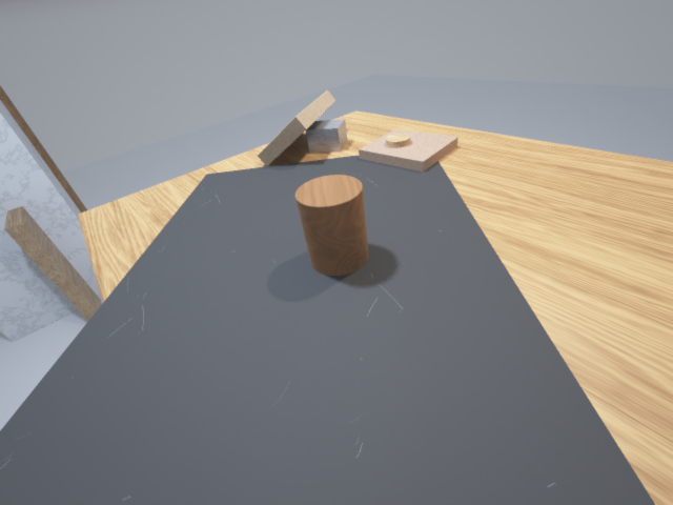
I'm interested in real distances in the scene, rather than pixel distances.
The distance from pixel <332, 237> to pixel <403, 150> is 0.24 metres.
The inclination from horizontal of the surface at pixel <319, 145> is 90 deg.
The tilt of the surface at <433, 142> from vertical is 90 deg.
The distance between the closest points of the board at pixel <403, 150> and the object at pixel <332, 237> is 0.16 metres.
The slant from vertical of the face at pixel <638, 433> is 90 deg.
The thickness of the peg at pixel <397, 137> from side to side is 0.03 metres.
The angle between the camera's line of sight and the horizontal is 37 deg.
